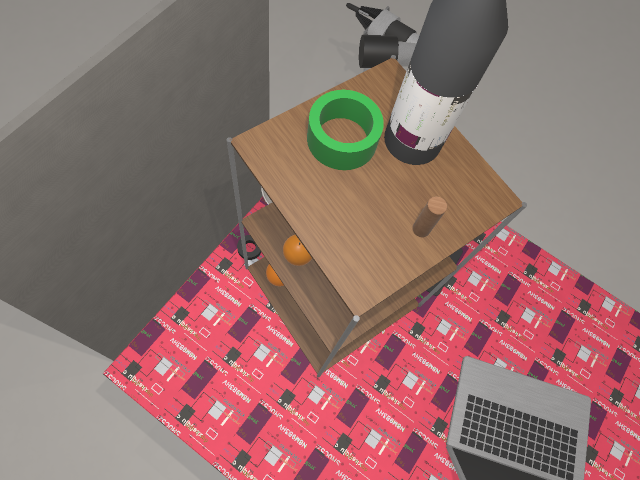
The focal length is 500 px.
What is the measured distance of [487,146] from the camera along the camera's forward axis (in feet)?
8.44

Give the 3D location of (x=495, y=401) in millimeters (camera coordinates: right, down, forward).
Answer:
(409, 377, 1166)

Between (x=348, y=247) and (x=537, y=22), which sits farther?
(x=537, y=22)

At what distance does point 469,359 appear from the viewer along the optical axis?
47.20 inches

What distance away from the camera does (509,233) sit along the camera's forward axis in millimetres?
1352

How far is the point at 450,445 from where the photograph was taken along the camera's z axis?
1119 millimetres

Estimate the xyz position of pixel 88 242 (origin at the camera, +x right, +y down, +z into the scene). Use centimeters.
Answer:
(-57.8, 0.6, 124.9)

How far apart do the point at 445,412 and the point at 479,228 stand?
2.023 ft

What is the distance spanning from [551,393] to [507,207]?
0.68 metres

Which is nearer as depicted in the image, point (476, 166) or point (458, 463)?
point (476, 166)

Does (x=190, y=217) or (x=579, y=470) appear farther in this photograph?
(x=190, y=217)

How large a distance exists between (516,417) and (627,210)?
1811 mm

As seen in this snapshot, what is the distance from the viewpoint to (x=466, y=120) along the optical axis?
2.62m

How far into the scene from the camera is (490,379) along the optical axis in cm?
118.5

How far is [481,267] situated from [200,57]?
87.3 cm

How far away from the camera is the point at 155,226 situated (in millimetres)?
1503

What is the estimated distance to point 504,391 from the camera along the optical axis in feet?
3.86
